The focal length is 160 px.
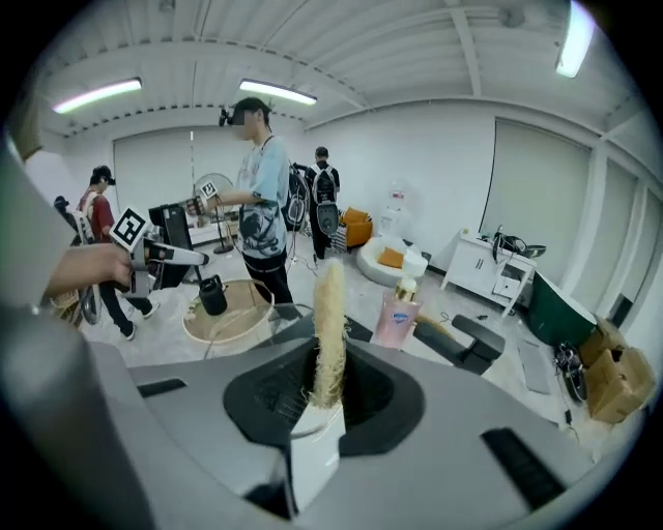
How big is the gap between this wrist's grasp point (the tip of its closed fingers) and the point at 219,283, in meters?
0.987

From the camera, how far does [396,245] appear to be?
2292 mm

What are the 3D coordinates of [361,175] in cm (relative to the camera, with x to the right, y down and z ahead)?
(59.3, -175.8, 286.9)

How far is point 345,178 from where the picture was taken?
315.9cm

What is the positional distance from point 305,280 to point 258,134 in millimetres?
1648

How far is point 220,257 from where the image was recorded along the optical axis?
8.353 feet

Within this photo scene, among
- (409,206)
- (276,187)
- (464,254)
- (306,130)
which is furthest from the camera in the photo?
(306,130)

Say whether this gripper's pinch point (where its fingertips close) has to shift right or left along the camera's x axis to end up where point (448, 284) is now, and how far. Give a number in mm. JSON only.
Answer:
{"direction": "right", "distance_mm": 1738}

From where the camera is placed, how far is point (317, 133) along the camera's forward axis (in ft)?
10.721

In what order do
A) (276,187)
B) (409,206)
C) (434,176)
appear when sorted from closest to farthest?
(276,187) → (434,176) → (409,206)

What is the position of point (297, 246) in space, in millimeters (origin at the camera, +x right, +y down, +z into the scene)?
(-673, -323, 3081)

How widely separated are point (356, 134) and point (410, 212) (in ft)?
6.388

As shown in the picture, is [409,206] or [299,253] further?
[299,253]

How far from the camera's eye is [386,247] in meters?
2.328

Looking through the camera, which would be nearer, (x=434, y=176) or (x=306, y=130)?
(x=434, y=176)

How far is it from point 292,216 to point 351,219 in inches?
87.72

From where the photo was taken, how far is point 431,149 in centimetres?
182.7

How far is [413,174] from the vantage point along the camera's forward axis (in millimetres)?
2160

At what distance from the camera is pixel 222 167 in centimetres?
284.5

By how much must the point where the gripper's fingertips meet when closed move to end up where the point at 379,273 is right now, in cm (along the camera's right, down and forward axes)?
(62.7, 8.7, 185.1)

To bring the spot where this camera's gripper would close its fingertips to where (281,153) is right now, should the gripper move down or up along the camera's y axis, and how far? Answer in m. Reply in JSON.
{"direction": "up", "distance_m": 0.620}

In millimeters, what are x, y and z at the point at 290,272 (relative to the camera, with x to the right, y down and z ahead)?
(-580, 140, 2180)

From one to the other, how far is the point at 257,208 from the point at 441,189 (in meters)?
2.490

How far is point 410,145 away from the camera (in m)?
2.019

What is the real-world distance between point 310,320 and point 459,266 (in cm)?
210.6

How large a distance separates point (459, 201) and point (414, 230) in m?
0.833
